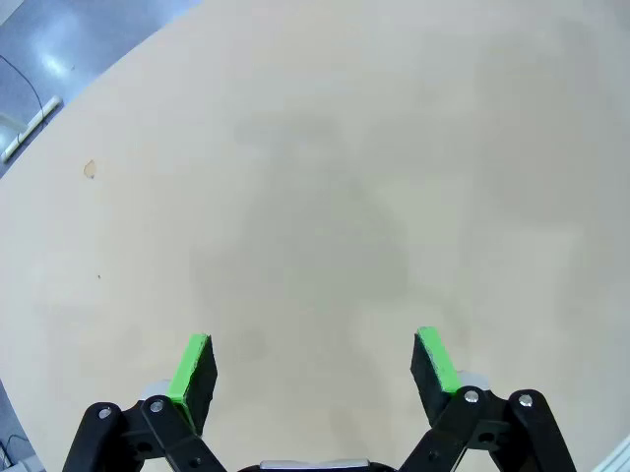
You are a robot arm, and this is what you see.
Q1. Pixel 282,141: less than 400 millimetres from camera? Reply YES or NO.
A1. YES

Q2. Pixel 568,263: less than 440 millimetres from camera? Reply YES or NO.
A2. YES

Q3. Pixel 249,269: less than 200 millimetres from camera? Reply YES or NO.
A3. NO

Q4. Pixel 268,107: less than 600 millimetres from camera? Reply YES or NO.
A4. YES

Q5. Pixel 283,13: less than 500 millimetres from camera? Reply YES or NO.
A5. YES

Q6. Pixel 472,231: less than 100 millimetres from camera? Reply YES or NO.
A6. NO

